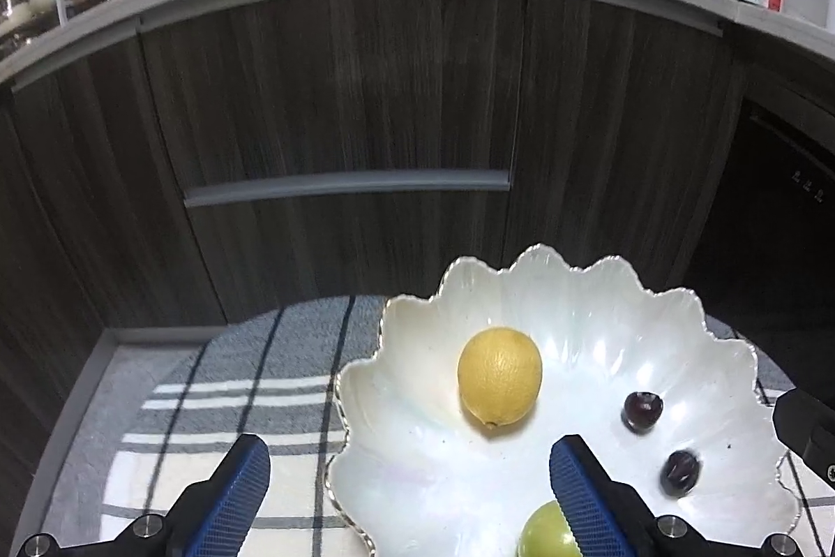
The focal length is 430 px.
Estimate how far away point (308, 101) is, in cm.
58.0
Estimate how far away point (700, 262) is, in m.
0.701
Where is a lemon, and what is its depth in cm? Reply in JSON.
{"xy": [501, 364], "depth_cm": 25.0}
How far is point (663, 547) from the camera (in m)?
0.065
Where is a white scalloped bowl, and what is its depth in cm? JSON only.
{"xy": [439, 496], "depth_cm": 24.4}
